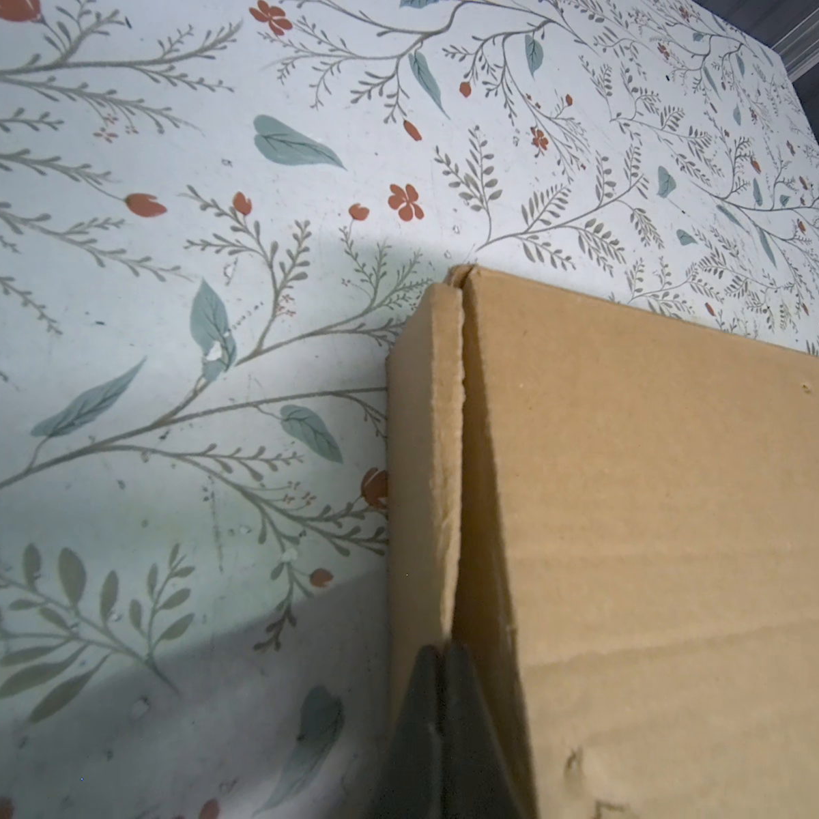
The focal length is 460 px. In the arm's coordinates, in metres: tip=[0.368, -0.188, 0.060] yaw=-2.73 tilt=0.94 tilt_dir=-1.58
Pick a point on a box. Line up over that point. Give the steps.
Box: at (687, 530)
Spot straight below the gripper: (356, 654)
Error right in the picture ~ 0.074 m
Error up in the picture ~ 0.030 m
Picture right, in the arm's axes = (cos(yaw), sin(yaw)) = (cos(-2.73), sin(-2.73)) = (-0.916, -0.400)
Picture up, in the arm's axes = (-sin(yaw), cos(yaw)) = (0.400, -0.916)
Move = error right * picture right + error up * picture up = 0.074 * (-0.916, -0.400) + 0.030 * (0.400, -0.916) = (-0.056, -0.057) m
Goal = tip + move = (0.368, -0.188) + (-0.056, -0.057) = (0.312, -0.245) m
Distance to move = sqrt((-0.056)**2 + (-0.057)**2) = 0.080 m
Lined up before moving (within 0.02 m)? 0.080 >= 0.02, so no
